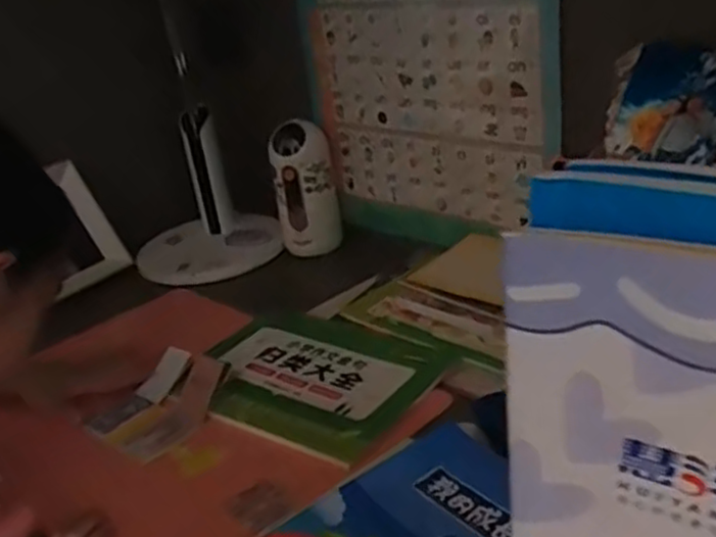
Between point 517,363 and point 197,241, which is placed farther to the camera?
point 197,241

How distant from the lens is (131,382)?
79.4 centimetres

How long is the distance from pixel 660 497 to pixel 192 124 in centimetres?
105.3

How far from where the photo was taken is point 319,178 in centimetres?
100.8

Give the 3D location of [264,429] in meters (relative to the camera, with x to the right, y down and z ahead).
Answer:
(-0.083, 0.142, 0.665)

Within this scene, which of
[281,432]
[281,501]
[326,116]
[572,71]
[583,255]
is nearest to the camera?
[583,255]

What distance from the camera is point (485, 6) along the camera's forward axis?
31.76 inches

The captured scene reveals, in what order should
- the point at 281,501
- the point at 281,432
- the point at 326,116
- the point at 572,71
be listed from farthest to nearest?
1. the point at 326,116
2. the point at 572,71
3. the point at 281,432
4. the point at 281,501

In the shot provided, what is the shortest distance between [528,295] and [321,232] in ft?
2.892

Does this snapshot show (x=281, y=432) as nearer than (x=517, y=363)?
No

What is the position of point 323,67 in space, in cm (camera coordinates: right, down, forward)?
(-4.7, -26.9, 100.7)

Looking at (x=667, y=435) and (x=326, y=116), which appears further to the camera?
(x=326, y=116)

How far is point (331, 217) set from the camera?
104.6 cm

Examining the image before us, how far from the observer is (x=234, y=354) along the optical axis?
0.799m

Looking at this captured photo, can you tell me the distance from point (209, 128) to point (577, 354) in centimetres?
105.0

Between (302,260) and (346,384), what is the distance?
1.109 feet

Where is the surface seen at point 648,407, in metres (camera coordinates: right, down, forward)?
(0.062, 0.030, 0.160)

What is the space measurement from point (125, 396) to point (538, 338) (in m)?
0.667

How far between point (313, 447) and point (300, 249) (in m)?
0.429

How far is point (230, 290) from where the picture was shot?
1.005 meters

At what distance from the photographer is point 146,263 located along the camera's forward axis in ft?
3.548

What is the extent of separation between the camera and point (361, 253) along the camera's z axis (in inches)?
40.47

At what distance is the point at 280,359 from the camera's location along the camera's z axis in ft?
2.560
